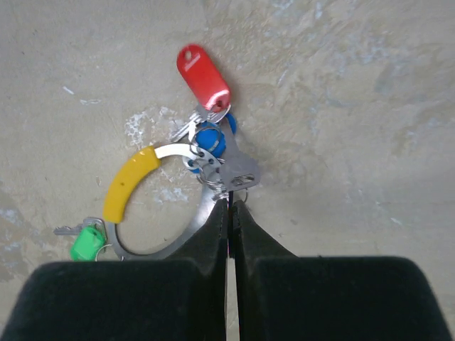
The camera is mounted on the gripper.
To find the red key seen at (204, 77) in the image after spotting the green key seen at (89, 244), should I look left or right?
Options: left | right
right

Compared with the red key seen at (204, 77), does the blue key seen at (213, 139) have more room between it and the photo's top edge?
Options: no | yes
yes

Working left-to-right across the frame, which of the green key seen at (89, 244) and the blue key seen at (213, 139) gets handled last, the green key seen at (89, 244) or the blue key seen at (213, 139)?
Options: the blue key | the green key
the blue key

